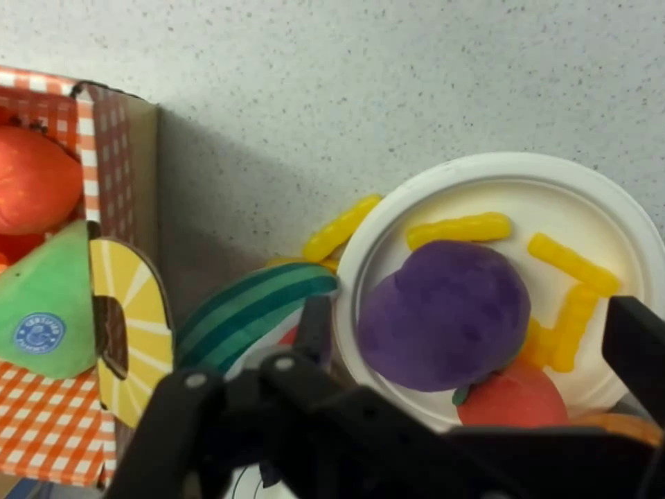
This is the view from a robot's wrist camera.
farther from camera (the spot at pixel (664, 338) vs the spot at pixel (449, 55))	The spot at pixel (449, 55).
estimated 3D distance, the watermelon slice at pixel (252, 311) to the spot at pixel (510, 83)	6.5 inches.
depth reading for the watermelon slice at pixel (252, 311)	9.5 inches.
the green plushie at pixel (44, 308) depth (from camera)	9.8 inches.
